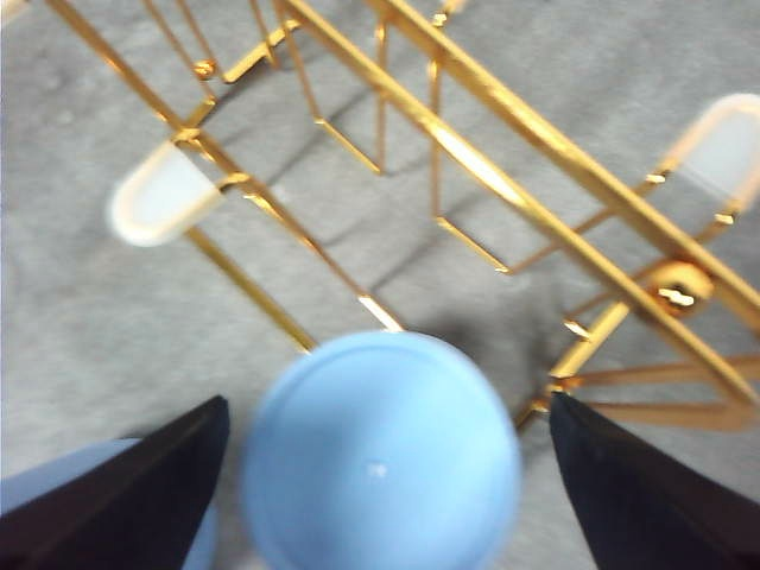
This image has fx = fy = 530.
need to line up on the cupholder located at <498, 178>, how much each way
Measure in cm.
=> Right by 1.8 centimetres and up by 5.5 centimetres
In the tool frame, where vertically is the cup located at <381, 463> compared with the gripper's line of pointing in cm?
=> Down by 1.4 centimetres
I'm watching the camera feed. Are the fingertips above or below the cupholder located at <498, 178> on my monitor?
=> Below
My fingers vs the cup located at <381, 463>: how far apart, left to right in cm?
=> Left by 0.3 centimetres
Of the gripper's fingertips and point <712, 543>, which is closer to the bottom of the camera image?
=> Point <712, 543>
